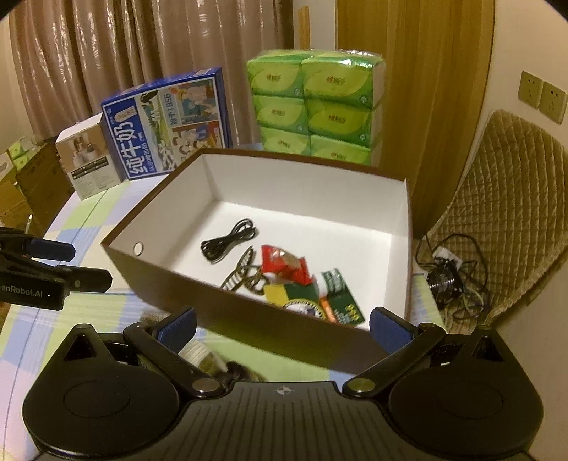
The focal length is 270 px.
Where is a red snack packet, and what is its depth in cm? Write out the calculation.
Position in the image: (279, 261)
Edges: (262, 257), (308, 271)
Apparent size = √((308 - 262)² + (271 - 257)²) = 48 px
Actual size ≈ 6.7 cm
Distance = focal length × actual size / apparent size = 270 × 6.7 / 48 = 37.7 cm
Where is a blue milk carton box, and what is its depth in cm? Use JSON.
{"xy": [158, 122], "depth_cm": 49.5}
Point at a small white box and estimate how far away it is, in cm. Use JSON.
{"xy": [87, 160], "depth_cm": 50.0}
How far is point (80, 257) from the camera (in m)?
0.418
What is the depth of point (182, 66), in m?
1.140
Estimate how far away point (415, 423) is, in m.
0.041
